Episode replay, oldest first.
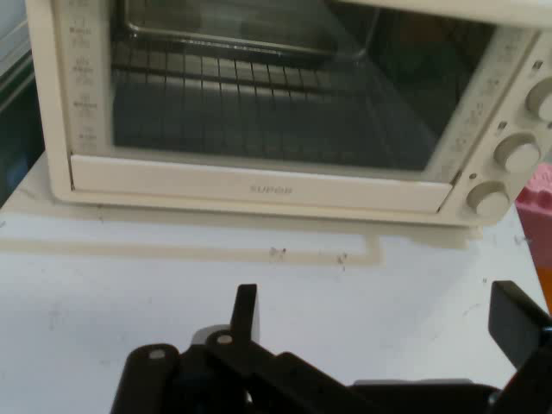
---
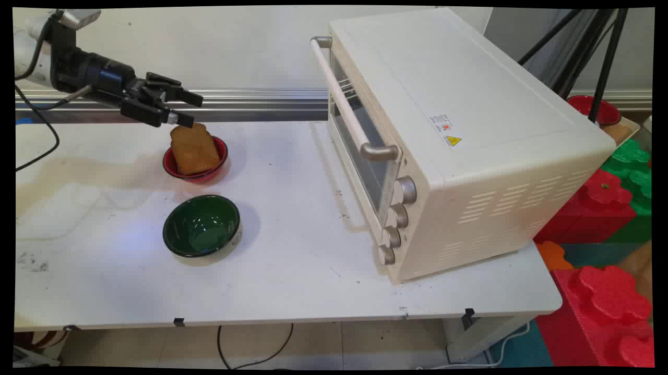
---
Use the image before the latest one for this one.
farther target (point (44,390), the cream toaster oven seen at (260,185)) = the cream toaster oven seen at (260,185)
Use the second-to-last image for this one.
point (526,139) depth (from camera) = 46.9 centimeters
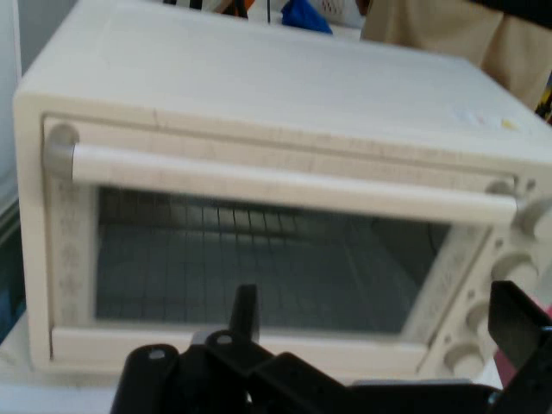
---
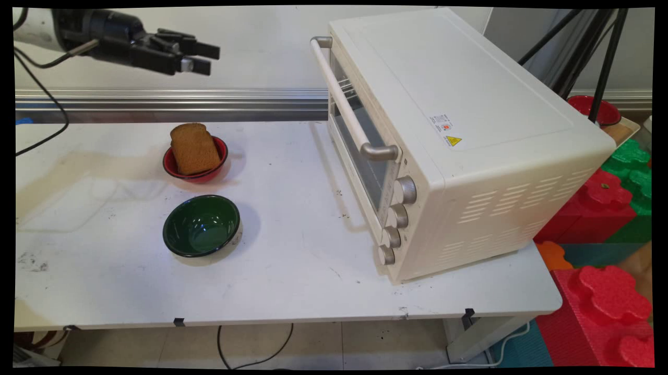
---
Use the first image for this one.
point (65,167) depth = 45.5 centimeters
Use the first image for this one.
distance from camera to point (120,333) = 42.7 centimeters
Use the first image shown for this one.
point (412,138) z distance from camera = 49.3 centimeters
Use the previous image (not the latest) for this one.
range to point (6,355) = 52.0 centimeters
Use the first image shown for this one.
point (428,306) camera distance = 50.1 centimeters
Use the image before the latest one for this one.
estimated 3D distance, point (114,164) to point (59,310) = 16.2 centimeters
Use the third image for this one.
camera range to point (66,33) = 49.9 centimeters
